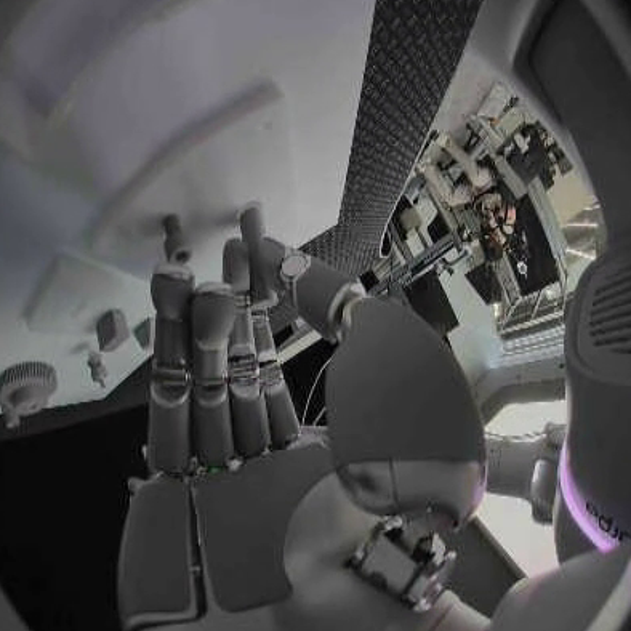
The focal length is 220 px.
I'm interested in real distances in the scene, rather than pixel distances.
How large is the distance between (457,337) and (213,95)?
12.977ft

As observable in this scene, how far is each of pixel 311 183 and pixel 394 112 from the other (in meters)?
0.08

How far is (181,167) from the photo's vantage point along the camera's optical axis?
0.251 feet

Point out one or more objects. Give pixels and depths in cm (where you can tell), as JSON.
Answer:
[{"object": "small peg", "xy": [175, 236], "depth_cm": 8.8}, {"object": "board", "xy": [85, 98]}]

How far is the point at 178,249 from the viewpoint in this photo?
8.7 cm

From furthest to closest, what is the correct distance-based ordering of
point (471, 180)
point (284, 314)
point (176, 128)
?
point (471, 180), point (284, 314), point (176, 128)

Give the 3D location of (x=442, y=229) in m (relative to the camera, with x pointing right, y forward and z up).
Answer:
(0.808, 1.192, 0.435)

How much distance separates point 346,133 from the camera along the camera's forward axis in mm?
123

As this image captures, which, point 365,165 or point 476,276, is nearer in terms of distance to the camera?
point 365,165

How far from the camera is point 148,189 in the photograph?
0.07 m

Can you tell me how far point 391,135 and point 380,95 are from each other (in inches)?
1.89

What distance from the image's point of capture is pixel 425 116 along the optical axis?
14.6cm

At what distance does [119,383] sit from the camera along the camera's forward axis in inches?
8.49

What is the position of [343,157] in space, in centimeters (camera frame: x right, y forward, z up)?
(2.2, 14.3, 9.4)

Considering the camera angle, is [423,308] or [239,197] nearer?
[239,197]

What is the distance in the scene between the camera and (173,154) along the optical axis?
2.74 inches

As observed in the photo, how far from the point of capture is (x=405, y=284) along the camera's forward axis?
1.20 metres

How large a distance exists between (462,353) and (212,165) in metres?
4.04
